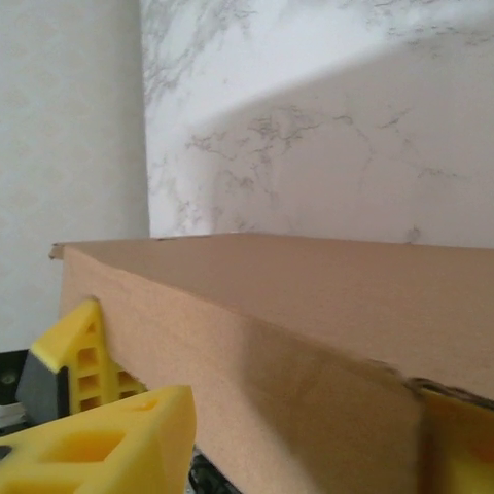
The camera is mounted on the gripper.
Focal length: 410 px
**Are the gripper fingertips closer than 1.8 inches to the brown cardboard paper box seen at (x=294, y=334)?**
yes

